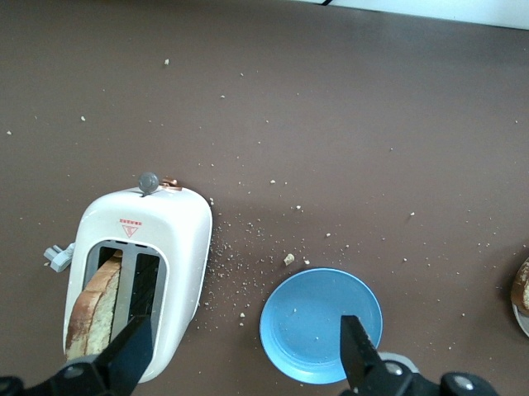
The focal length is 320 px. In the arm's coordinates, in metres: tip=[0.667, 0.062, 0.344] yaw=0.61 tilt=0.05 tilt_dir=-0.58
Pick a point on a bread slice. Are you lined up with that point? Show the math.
Bread slice: at (92, 313)
Where the gripper would land: (257, 211)
Offset right in the picture ~ -0.150 m
Offset up in the picture ~ -0.055 m
Picture right, in the arm's axes = (cos(yaw), sin(yaw)) = (cos(0.61), sin(0.61)) = (0.820, 0.573)
Picture up, in the arm's axes = (-sin(yaw), cos(yaw)) = (-0.573, 0.820)
Move = offset right * picture right + offset up * picture up = -0.150 * (0.820, 0.573) + (-0.055) * (-0.573, 0.820) = (-0.091, -0.131) m
Goal = tip + move = (0.667, 0.062) + (-0.091, -0.131) = (0.576, -0.069) m
Distance to move = sqrt((-0.091)**2 + (-0.131)**2) = 0.160 m
Lined up (within 0.02 m)? 0.160 >= 0.02, so no
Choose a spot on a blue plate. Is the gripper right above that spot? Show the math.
Blue plate: at (303, 309)
Where the gripper would land: (257, 211)
Offset right in the picture ~ 0.072 m
Offset up in the picture ~ -0.165 m
Picture right, in the arm's axes = (cos(yaw), sin(yaw)) = (cos(0.61), sin(0.61)) = (0.820, 0.573)
Picture up, in the arm's axes = (-sin(yaw), cos(yaw)) = (-0.573, 0.820)
Move = offset right * picture right + offset up * picture up = 0.072 * (0.820, 0.573) + (-0.165) * (-0.573, 0.820) = (0.154, -0.094) m
Goal = tip + move = (0.667, 0.062) + (0.154, -0.094) = (0.821, -0.032) m
Distance to move = sqrt(0.154**2 + (-0.094)**2) = 0.180 m
Lined up (within 0.02 m)? 0.180 >= 0.02, so no
